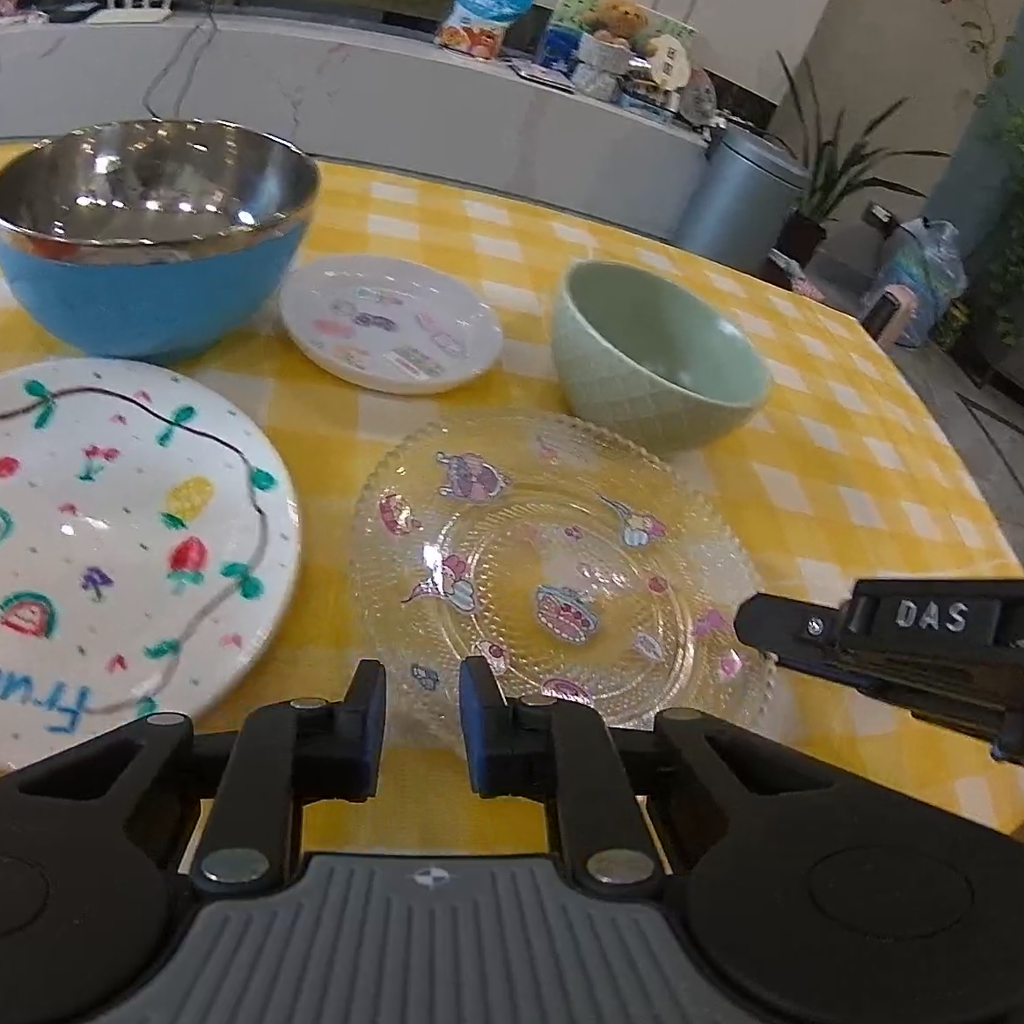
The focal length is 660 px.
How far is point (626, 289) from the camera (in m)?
0.277
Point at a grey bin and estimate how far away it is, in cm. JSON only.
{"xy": [751, 186], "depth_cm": 121.8}
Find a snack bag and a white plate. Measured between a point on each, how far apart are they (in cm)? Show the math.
Snack bag: pixel (487, 3), depth ≈ 121.7 cm
White plate: pixel (380, 321), depth ≈ 27.5 cm
Gap in the image plane ≈ 116.1 cm
Depth gap = 121.7 − 27.5 = 94.2 cm
Distance = √(gap in the image plane² + depth gap²) = √(116.1² + 94.2²) = 149.5 cm
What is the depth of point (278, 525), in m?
0.187
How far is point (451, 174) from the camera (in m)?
1.408
